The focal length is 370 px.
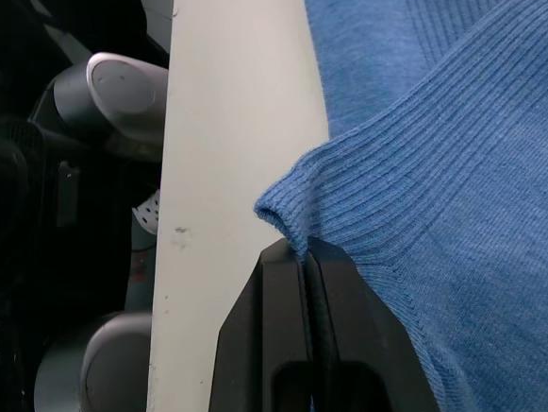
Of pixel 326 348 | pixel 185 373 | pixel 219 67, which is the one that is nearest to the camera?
pixel 326 348

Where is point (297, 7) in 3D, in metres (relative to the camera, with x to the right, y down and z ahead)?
(0.010, -0.087, 0.162)

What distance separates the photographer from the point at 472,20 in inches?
5.09

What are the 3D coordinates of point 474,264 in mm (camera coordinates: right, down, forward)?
(53, 15, 98)

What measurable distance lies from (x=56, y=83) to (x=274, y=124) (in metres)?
0.27

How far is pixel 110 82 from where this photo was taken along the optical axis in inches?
12.41

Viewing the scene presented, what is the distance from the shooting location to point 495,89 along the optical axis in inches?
4.61

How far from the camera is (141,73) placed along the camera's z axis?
0.34 metres

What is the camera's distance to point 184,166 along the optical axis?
0.14 meters

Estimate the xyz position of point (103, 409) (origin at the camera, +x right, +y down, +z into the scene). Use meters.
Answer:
(-0.110, 0.131, 0.231)

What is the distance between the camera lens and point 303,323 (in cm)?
6.3

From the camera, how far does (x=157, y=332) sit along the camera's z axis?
125mm

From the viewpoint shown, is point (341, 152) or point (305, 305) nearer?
point (305, 305)

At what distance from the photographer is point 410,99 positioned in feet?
0.38

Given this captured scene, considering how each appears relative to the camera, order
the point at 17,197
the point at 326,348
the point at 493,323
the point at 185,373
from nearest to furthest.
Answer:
1. the point at 326,348
2. the point at 493,323
3. the point at 185,373
4. the point at 17,197

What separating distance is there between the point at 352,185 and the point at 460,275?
37 millimetres

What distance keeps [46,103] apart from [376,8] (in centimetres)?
28.8

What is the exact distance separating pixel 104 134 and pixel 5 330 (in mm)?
168

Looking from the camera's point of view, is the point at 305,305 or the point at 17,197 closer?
the point at 305,305

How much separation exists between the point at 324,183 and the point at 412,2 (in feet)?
0.28

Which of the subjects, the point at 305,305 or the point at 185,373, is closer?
the point at 305,305

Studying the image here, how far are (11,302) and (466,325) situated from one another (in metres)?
0.25

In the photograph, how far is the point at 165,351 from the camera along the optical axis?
0.12 meters
